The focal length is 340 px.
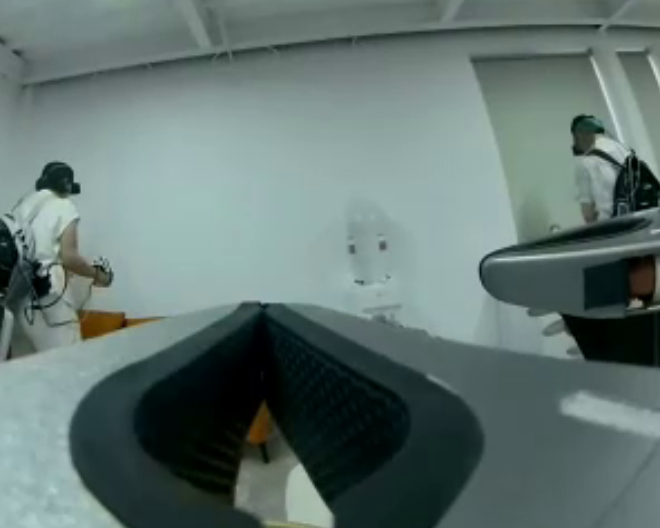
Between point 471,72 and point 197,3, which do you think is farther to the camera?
point 471,72

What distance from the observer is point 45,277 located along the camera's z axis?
132.7 centimetres

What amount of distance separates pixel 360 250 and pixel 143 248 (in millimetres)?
1571

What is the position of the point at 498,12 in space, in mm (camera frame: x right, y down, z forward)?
(1551, -1948, 2246)

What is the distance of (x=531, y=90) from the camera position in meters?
2.55

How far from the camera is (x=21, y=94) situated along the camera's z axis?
206.3 cm

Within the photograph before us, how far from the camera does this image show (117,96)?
7.323 feet

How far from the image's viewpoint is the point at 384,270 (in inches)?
86.48

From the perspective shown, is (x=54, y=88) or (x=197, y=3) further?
(x=54, y=88)

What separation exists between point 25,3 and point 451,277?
373.6 cm

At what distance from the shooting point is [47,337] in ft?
4.49

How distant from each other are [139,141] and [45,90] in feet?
4.20

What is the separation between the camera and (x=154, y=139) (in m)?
2.29

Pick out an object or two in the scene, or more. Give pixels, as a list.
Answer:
- person [52, 246]

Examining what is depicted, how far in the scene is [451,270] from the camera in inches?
97.23

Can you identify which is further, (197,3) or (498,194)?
(498,194)

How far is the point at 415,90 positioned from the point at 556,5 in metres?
1.71

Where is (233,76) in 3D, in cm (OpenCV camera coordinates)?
(-74.7, -146.8, 230.6)
